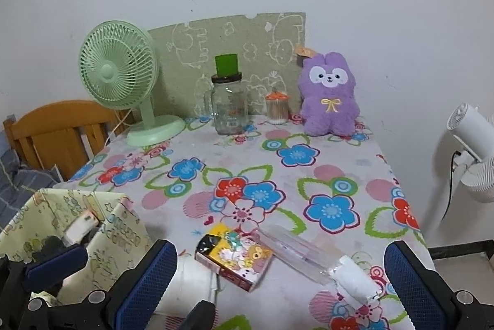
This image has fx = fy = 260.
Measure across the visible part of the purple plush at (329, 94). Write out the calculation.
Physical span ≈ 12.0 cm
Edges: (302, 96), (353, 93)
Span in pixels = √((353 - 302)² + (96 - 93)²) = 51 px
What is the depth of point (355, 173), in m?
0.44
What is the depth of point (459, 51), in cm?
55.2
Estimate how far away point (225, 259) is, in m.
0.25
